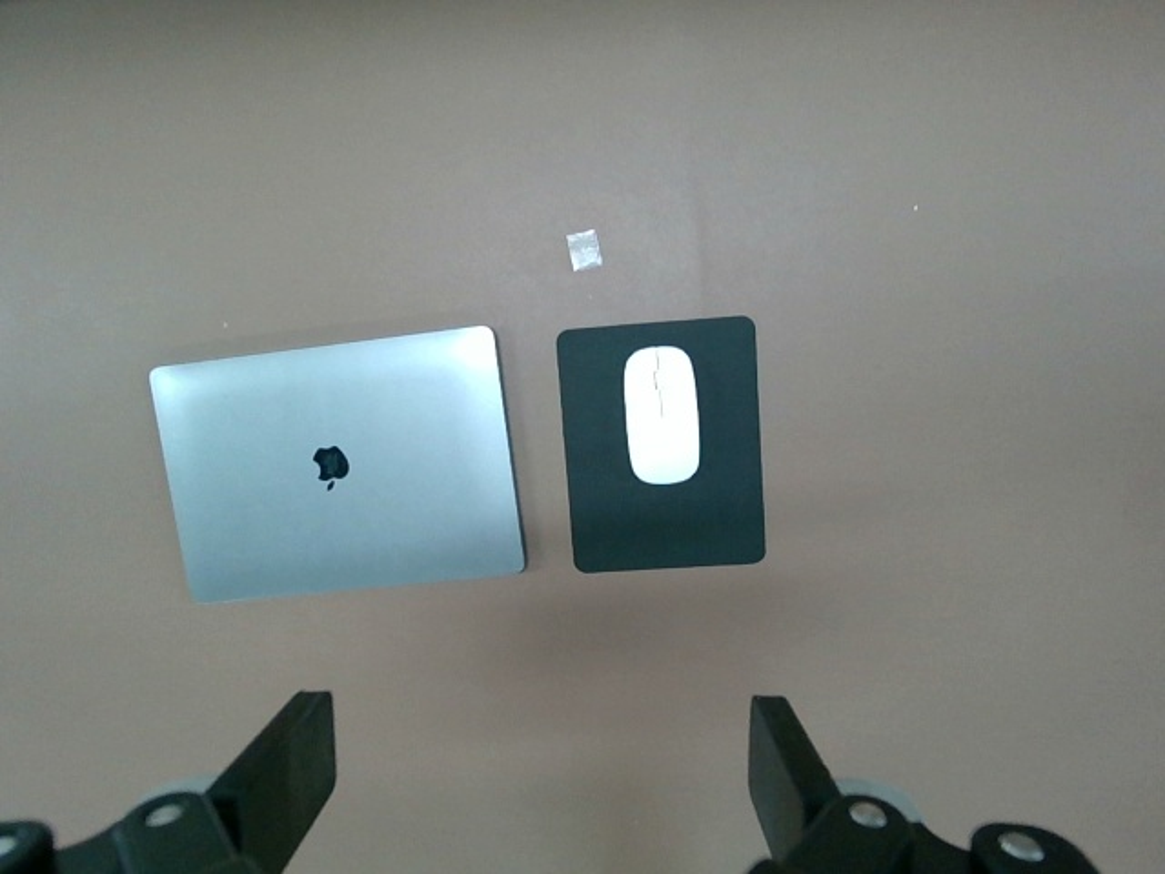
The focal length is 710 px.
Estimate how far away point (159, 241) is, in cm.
59.7
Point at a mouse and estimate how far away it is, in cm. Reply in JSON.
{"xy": [661, 401], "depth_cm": 58.5}
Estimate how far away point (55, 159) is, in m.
0.593
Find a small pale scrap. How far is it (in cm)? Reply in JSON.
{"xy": [585, 244], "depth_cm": 57.5}
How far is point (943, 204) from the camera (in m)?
0.553
